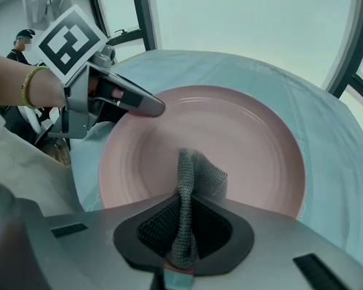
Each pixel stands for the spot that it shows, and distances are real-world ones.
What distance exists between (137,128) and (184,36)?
1107mm

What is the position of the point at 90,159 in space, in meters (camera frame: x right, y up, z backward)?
(-0.174, -0.028, -0.179)

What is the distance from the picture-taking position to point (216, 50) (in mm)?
719

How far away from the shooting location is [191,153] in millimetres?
117

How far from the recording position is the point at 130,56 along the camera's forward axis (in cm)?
114.6

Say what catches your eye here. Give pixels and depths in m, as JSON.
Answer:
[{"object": "plate", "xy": [252, 136], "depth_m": 0.151}, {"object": "grey knitted cloth", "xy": [196, 177], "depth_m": 0.115}]

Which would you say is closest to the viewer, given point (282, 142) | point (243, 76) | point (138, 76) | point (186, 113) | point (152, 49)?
point (282, 142)

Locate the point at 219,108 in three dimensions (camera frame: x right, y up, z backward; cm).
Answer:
(6.9, 6.6, -18.6)

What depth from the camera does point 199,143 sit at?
0.530 feet

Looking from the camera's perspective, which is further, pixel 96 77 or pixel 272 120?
pixel 272 120

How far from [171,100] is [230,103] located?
0.110 m

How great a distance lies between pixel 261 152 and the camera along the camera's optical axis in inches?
5.35

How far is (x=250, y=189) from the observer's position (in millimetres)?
117

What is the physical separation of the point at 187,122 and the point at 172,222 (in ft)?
0.467

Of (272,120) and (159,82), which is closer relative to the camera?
(272,120)

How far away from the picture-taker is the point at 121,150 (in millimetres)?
143

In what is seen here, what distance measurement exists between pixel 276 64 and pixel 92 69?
108.2 cm

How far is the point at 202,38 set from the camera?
2.257 feet
